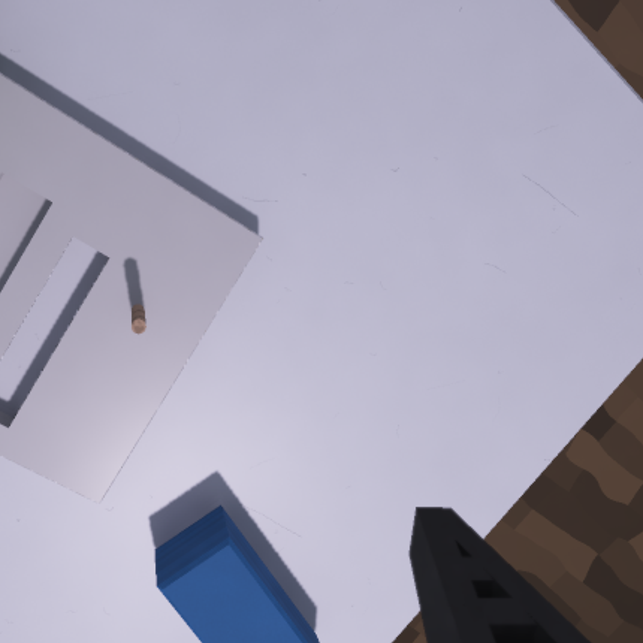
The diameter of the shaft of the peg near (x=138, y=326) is 0.4 cm.
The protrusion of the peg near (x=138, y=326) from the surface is 2.4 cm.
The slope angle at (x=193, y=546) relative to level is 90°.
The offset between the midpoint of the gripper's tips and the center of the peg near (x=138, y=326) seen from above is 0.5 cm.
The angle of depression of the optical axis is 72°.
